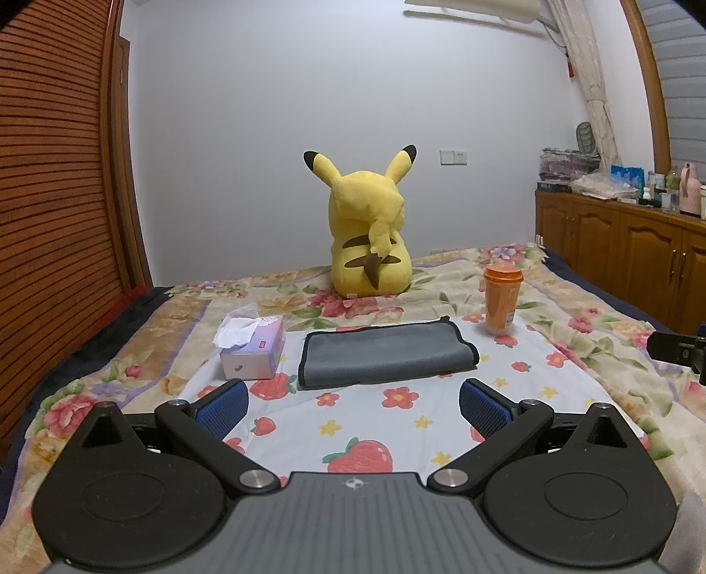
How far is the towel at (386, 351) away from the floral blanket at (587, 309)? I need it in cm. Number only.
Answer: 58
Say which is nearer to the lens: the pale purple tissue box at (253, 348) or the pale sheet at (411, 415).
Answer: pale sheet
distance from camera to the floral blanket at (587, 309)? I need it in cm. Number only.
Answer: 72
Along the viewing direction, how far away is the orange lidded cup at (502, 300)? I need it in cm. Number only.
Answer: 59
Depth order question: does the towel at (386, 351) come after point (530, 158) going away from the camera?
Answer: No
Camera distance of the yellow Pikachu plush at (371, 239)? I need it in cm. Number only.
Answer: 85
For point (236, 263) and point (82, 252), which is farther from the camera?
Answer: point (236, 263)
Depth-wise, which is further back, point (301, 460) or point (306, 224)?
Answer: point (306, 224)
